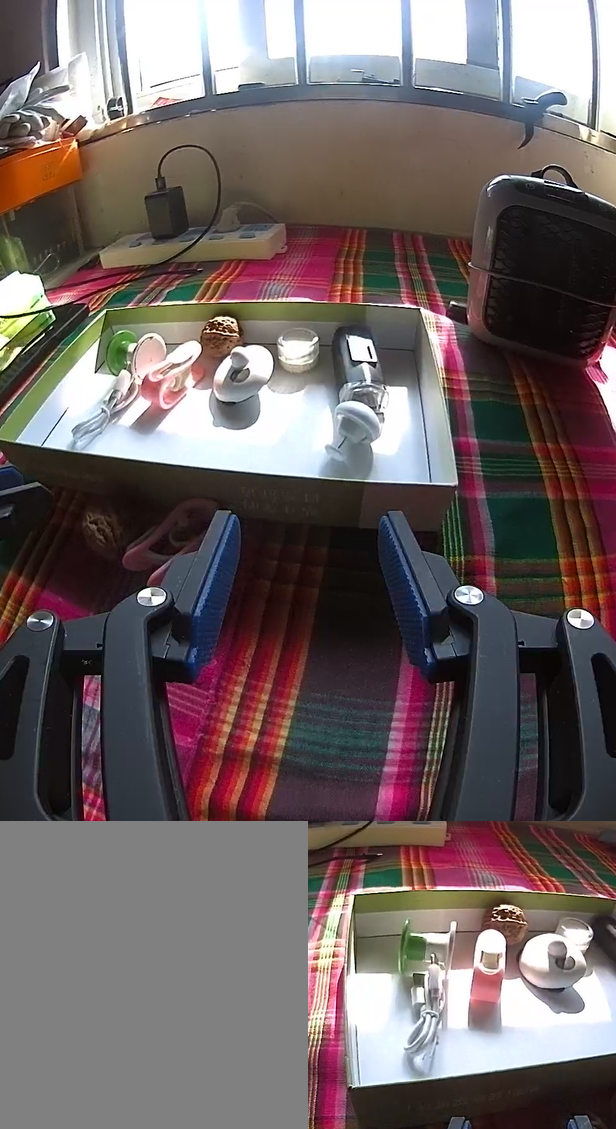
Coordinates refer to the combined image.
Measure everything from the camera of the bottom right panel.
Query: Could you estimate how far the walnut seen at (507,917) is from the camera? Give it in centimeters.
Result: 23.8 centimeters from the camera.
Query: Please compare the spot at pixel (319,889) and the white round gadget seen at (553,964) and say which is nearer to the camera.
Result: I'd say the white round gadget seen at (553,964).
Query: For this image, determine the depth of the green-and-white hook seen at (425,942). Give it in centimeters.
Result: The depth is 20.7 centimeters.
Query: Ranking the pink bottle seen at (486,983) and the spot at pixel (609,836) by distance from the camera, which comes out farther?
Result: The spot at pixel (609,836) is more distant.
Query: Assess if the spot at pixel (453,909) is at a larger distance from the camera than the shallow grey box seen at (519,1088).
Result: yes
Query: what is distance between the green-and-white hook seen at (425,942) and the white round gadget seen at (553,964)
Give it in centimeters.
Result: Just about 7.9 centimeters.
